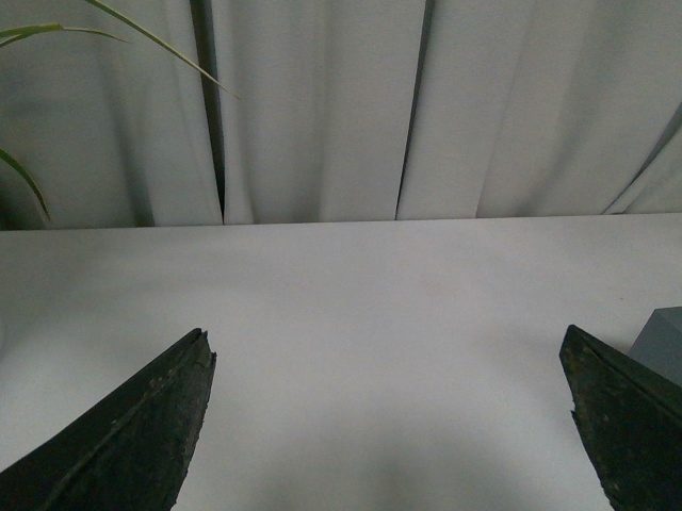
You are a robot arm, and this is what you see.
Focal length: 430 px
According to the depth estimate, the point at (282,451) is 278 millimeters from the camera.
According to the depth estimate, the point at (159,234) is 488 millimeters from the camera.
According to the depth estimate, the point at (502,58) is 408 millimeters from the camera.
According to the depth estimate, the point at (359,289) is 425 millimeters from the camera.
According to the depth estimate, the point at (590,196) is 551 millimeters from the camera.
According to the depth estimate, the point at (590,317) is 407 millimeters from the camera.
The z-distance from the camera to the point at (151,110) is 415 millimeters.
